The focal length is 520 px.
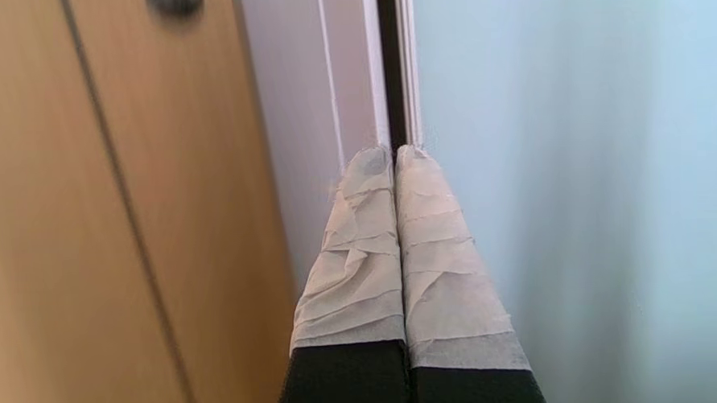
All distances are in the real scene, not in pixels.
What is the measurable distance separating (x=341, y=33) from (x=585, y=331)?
1.964ft

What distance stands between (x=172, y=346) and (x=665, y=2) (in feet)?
2.439

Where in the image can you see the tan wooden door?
[22, 175]

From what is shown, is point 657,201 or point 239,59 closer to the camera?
point 239,59

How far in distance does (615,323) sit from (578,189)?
0.249 m

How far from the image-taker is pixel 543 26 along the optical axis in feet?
2.139

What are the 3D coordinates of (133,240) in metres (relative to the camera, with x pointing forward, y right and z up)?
(0.612, -0.267, -0.047)

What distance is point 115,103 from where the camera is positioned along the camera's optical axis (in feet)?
1.837

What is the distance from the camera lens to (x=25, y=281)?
638 millimetres

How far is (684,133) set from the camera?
70.0 centimetres

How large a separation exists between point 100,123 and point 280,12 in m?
0.246

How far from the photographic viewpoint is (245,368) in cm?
68.4

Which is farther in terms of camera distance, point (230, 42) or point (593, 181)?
point (593, 181)

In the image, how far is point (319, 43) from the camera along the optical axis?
2.095 feet

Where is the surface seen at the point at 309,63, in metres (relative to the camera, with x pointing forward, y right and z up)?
(0.648, -0.062, 0.171)

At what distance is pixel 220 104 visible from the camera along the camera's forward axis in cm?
55.6

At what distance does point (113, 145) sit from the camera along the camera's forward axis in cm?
57.5

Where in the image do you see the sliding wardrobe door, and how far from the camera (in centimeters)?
(625, 133), 70.4 centimeters

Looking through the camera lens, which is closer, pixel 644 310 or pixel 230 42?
pixel 230 42
